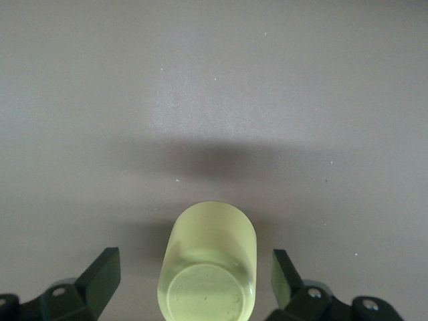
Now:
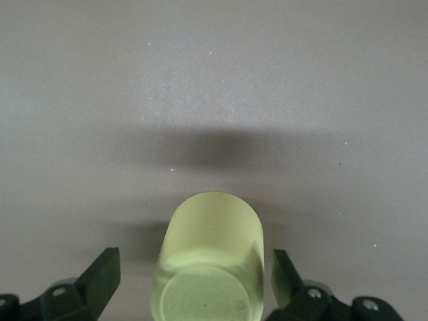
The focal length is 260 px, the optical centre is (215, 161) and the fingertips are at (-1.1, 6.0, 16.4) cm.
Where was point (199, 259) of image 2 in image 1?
[201, 259]
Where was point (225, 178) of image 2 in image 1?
[224, 189]
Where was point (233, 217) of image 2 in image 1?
[231, 224]
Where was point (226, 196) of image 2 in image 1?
[225, 205]
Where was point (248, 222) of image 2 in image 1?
[244, 229]
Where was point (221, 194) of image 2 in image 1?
[221, 204]
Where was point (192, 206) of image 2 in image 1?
[194, 214]
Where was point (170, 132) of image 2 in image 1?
[176, 147]
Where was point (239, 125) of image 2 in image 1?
[238, 143]
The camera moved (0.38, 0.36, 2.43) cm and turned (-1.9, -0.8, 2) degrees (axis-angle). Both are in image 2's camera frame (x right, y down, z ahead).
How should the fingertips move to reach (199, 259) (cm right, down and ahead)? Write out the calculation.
Same point in image 1: (201, 259)
Lens distortion: small
Without the rotation = (201, 259) rotated by (1.9, 0.8, -2) degrees = (208, 250)
Shift in x = 208 - 199 = 9 px, too small to triangulate
Depth ~ 12.1 cm
Right of the camera = (x - centre x) * depth / focal length = (199 - 215) * 12.1 / 260 = -0.7 cm
Down from the camera = (y - centre y) * depth / focal length = (259 - 161) * 12.1 / 260 = 4.6 cm
Offset = (right, down, depth) - fingertips = (-0.7, 4.6, 12.1) - (-1.1, 6.0, 16.4) = (0.4, -1.4, -4.3) cm
Between the fingers? no
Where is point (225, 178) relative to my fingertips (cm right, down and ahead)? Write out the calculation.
Same point in image 1: (224, 189)
Lens distortion: small
Without the rotation = (224, 189) rotated by (1.9, 0.8, -2) degrees = (228, 180)
Shift in x = 228 - 225 = 3 px, too small to triangulate
Depth ~ 19.9 cm
Right of the camera = (x - centre x) * depth / focal length = (225 - 215) * 19.9 / 260 = 0.8 cm
Down from the camera = (y - centre y) * depth / focal length = (178 - 161) * 19.9 / 260 = 1.3 cm
Offset = (right, down, depth) - fingertips = (0.8, 1.3, 19.9) - (-1.1, 6.0, 16.4) = (1.9, -4.7, 3.5) cm
Between the fingers? no
